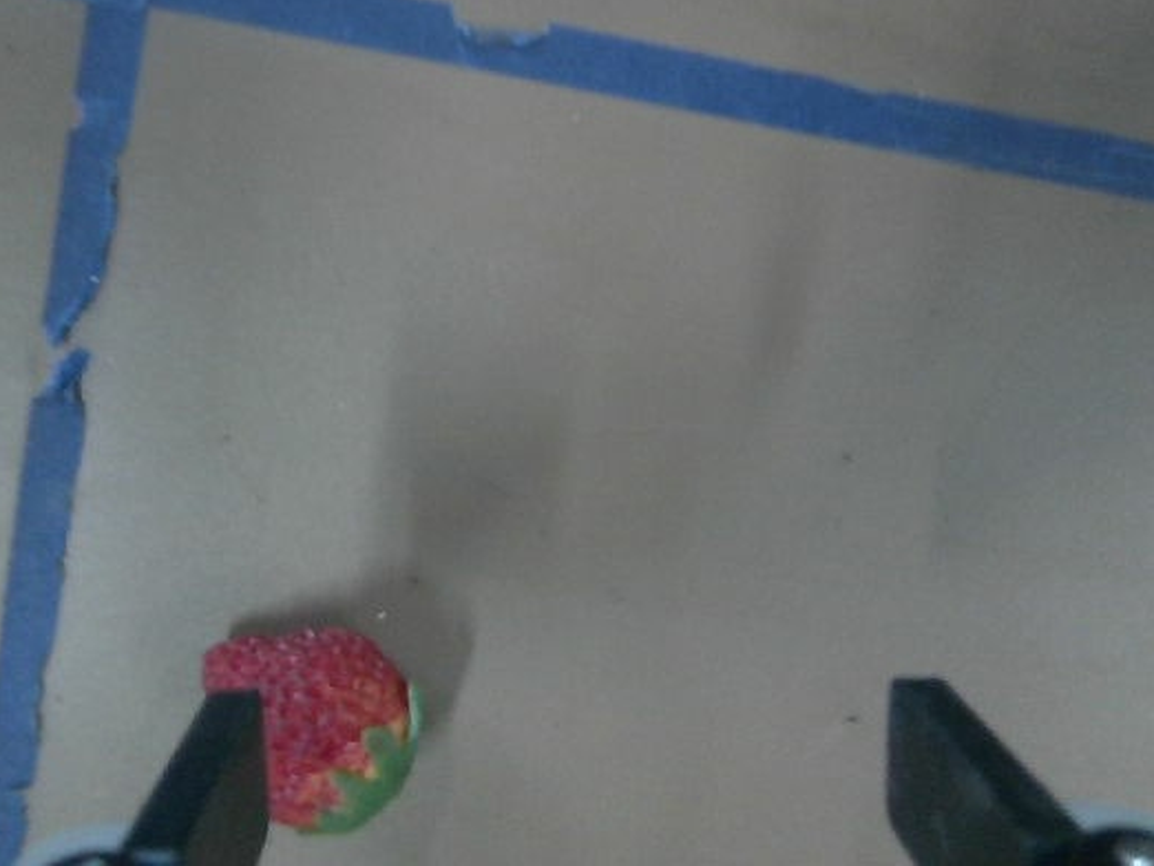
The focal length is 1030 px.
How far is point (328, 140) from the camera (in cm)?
17.4
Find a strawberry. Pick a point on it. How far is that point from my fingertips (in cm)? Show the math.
Where the fingertips would meet: pixel (569, 708), depth ~ 16.0 cm
Strawberry: pixel (339, 705), depth ~ 16.7 cm
Forward = object depth - fingertip depth = 16.7 - 16.0 = 0.7 cm
Right of the fingertips ~ -3.7 cm
Down from the fingertips ~ 0.2 cm
Distance = sqrt(forward**2 + right**2 + down**2) = sqrt(0.7**2 + (-3.7)**2 + 0.2**2) = 3.8 cm
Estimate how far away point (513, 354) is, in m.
0.181
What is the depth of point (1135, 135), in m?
0.179
